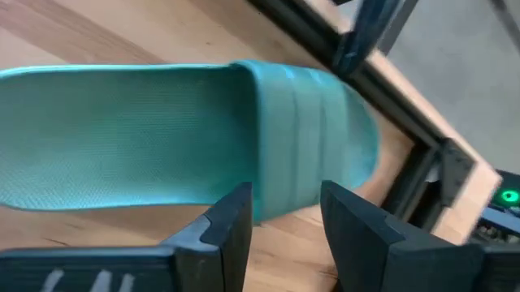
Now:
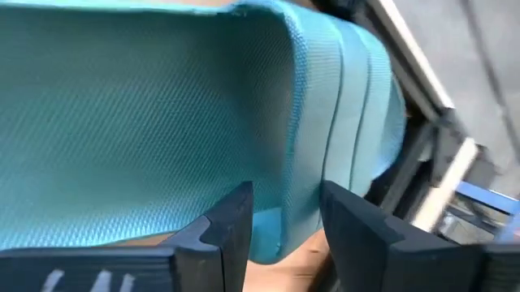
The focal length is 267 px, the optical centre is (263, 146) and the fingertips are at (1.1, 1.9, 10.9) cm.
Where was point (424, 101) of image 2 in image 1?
[424, 133]
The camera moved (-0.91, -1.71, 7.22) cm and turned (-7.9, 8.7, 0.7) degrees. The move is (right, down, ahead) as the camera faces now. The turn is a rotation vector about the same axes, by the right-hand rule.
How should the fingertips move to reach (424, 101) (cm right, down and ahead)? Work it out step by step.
In image 1: (424, 133)
Lens distortion: small
With the camera's turn undone = (424, 133) rotated by (7.9, -8.7, -0.7) degrees = (375, 96)
Shift in x = 375 - 424 = -49 px
Pixels from centre = 375 - 263 = 112 px
Depth = (focal length × move right - pixels from centre × move ahead) / shift = (267 × (-0.91) - 112 × 7.22) / (-49) = (-242.97 - 808.64) / (-49) = -1051.61 / (-49) = 21.5 cm
Right of the camera = (x - centre x) × depth / focal length = (424 - 263) × 21.5 / 267 = 13.0 cm
Down from the camera = (y - centre y) × depth / focal length = (101 - 146) × 21.5 / 267 = -3.6 cm
Offset = (right, down, depth) - fingertips = (13.0, -3.6, 21.5) - (1.1, 1.9, 10.9) = (11.9, -5.5, 10.6) cm
If I closed now, would that point be between the fingertips? no
